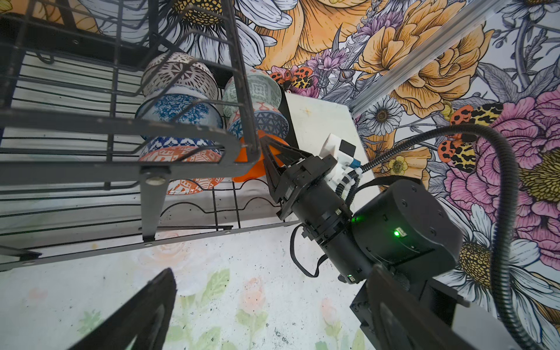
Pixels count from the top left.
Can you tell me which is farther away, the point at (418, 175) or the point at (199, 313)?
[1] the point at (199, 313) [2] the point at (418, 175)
2
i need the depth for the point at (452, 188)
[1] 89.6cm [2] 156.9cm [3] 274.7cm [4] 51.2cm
4
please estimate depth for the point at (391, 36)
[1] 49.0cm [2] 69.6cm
1
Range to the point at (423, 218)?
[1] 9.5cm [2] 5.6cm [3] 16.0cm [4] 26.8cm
3
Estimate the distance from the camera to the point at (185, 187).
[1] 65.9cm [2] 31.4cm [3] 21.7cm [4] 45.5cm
2
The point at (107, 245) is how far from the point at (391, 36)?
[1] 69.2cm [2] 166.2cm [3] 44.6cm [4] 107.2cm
1
